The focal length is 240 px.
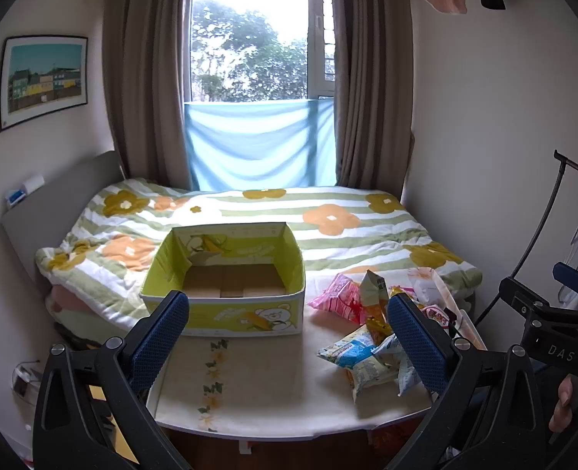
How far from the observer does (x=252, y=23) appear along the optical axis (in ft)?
3.690

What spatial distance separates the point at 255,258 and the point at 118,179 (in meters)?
1.403

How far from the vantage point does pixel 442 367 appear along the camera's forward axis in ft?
0.194

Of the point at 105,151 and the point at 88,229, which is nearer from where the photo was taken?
the point at 88,229

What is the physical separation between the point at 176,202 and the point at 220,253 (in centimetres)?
94.5

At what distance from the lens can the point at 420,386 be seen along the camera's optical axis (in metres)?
0.317

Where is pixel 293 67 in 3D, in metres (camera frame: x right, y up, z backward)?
(0.029, 1.151, -1.334)

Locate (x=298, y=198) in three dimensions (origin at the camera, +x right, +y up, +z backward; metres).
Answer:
(0.056, 0.213, -1.361)

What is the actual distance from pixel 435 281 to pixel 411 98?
1.257 meters

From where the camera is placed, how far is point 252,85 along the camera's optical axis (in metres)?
1.386

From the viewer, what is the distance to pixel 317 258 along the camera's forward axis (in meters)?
0.953

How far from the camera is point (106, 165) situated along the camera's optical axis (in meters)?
1.220

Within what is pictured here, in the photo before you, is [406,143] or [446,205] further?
[406,143]

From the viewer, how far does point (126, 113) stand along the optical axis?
3.802 ft

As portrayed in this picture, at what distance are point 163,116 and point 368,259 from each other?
4.886ft

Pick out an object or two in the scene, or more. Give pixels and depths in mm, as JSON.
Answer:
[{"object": "bed", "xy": [328, 229], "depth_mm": 1121}, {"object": "box", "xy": [228, 279], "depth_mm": 573}]

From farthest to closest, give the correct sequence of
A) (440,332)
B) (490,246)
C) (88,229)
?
(88,229) > (490,246) > (440,332)

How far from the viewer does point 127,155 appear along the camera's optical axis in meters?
1.317
